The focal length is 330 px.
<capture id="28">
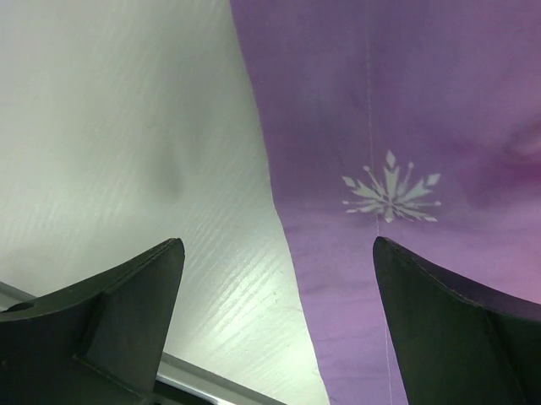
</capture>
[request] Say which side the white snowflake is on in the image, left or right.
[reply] right
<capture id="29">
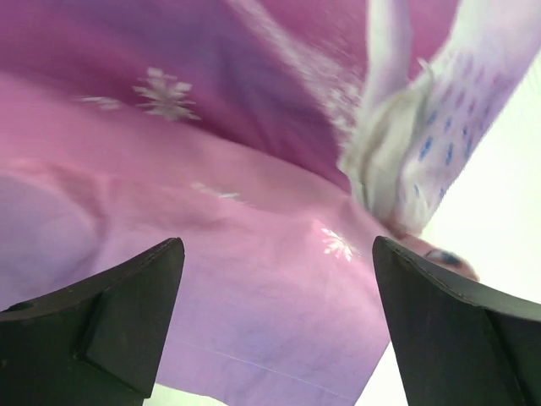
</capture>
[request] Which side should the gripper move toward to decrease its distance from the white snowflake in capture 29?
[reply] left
